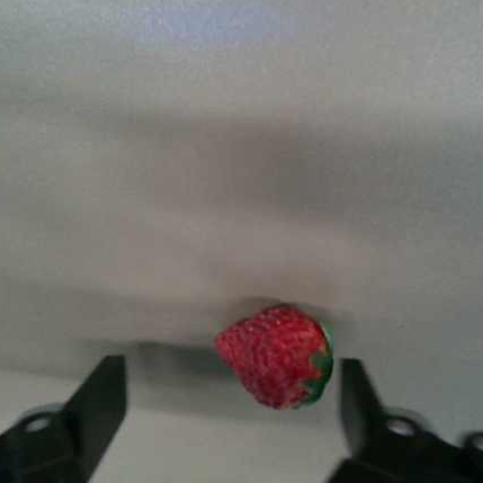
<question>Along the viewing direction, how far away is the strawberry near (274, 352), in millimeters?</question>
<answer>134 mm.</answer>
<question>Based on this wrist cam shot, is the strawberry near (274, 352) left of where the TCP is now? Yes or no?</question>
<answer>No.</answer>
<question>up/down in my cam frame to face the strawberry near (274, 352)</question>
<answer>Up.</answer>
